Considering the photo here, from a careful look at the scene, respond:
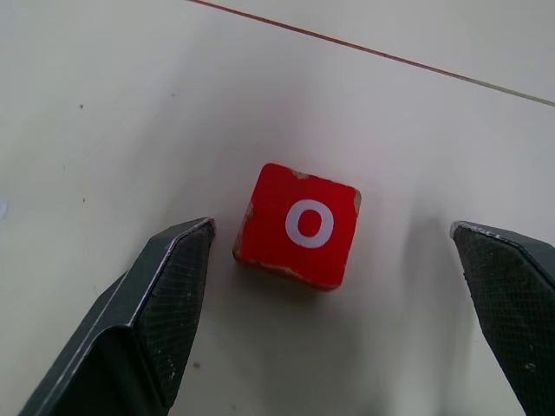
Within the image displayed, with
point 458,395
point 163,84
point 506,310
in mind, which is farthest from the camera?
point 163,84

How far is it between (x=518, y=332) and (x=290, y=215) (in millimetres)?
59

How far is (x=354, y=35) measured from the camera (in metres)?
0.15

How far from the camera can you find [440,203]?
4.78 inches

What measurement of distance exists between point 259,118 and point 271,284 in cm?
6.3

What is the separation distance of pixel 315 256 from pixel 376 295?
0.094 feet

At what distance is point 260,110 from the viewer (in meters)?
0.13

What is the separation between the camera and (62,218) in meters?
0.11

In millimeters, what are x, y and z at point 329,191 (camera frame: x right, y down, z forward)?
(16, -5, 102)

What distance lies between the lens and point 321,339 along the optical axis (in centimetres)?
10.2

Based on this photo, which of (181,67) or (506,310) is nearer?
(506,310)

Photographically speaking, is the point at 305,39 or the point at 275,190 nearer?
the point at 275,190

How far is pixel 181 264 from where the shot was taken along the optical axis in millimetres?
76

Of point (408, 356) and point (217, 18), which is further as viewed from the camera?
point (217, 18)

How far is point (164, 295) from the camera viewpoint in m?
0.07

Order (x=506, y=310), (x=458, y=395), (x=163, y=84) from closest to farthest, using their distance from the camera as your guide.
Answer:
(x=506, y=310), (x=458, y=395), (x=163, y=84)

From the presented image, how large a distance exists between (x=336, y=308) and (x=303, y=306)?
1.0cm

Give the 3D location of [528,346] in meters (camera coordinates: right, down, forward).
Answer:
(0.050, 0.027, 0.067)

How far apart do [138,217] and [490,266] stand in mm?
101

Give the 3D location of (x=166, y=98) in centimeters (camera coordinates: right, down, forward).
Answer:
(-4.1, -4.2, 13.0)

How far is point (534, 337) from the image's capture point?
0.07 m

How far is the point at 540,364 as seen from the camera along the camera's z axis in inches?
2.53

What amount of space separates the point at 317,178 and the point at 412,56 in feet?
0.30
